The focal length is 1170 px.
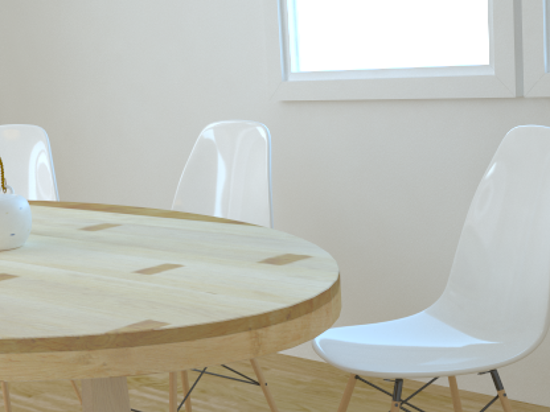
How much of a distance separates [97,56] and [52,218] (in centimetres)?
190

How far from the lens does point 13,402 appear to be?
3.75 m

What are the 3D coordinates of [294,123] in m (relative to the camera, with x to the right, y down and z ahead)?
(0.06, -0.28, 3.95)

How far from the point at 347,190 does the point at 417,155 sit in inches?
12.1

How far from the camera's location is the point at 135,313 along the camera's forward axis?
1.78 meters

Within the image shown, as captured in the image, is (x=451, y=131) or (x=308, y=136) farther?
(x=308, y=136)

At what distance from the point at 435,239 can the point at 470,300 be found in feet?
3.35

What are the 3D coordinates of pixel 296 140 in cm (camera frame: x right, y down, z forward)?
(7, -22, 396)

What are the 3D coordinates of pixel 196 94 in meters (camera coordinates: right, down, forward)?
(-0.29, -0.41, 4.25)

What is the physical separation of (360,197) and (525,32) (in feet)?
2.64

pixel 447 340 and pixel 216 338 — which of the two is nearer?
pixel 216 338

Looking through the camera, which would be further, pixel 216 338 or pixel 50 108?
pixel 50 108

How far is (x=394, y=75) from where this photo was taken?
11.8 feet

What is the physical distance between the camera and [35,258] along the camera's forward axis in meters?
2.30

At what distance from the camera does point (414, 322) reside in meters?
2.65

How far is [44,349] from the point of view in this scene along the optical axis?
1.68m

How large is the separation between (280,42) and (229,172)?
0.81m

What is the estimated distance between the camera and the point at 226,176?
323cm

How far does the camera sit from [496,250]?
2576 millimetres

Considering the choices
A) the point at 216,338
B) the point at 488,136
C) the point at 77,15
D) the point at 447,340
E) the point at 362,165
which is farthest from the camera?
the point at 77,15

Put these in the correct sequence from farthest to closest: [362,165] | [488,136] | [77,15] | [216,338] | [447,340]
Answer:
1. [77,15]
2. [362,165]
3. [488,136]
4. [447,340]
5. [216,338]

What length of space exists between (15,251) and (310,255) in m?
0.64

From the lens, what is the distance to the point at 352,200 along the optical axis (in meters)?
3.84
